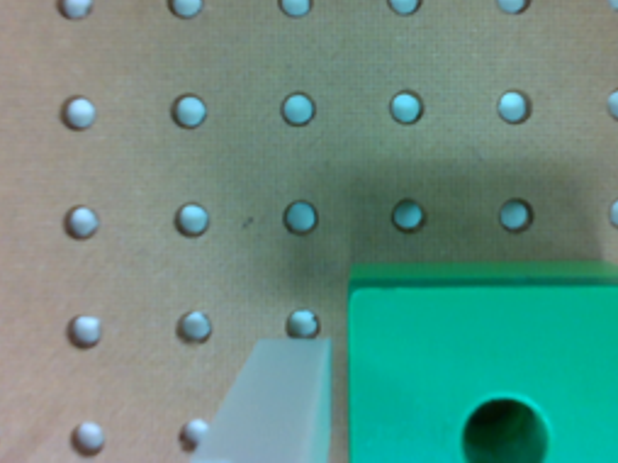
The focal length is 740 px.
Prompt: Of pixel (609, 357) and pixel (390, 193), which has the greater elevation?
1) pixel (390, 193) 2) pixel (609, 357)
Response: 2

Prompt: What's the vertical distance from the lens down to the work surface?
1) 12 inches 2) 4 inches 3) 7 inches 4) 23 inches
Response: 3

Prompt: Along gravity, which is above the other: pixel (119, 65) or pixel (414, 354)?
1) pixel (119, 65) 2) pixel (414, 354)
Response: 2

